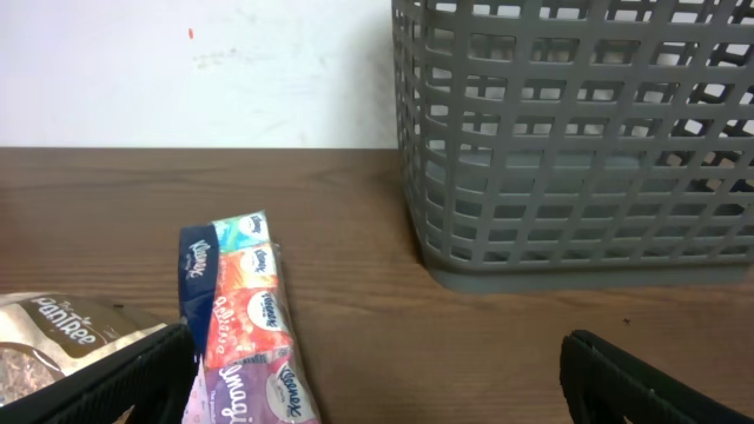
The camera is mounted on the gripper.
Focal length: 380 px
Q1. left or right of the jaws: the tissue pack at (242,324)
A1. left

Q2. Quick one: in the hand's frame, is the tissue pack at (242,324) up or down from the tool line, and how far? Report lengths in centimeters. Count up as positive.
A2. -9.0

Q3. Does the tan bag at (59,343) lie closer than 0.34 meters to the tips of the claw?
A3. Yes

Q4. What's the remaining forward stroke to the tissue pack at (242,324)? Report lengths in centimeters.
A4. 10.6

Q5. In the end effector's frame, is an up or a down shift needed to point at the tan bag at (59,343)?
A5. down

